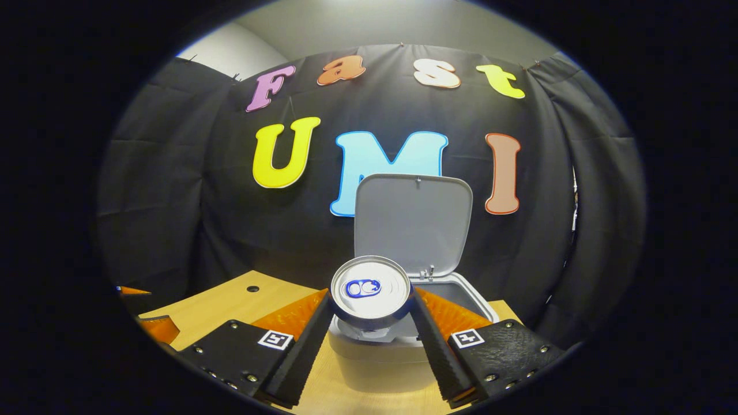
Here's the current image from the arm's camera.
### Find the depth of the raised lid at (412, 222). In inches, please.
10.8 in.

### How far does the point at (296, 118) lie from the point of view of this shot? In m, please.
0.560 m.

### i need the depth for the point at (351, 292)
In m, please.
0.126 m.

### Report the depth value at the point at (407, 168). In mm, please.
483 mm.

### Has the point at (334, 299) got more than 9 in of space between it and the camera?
Nope.

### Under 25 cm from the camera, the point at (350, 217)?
Nope.

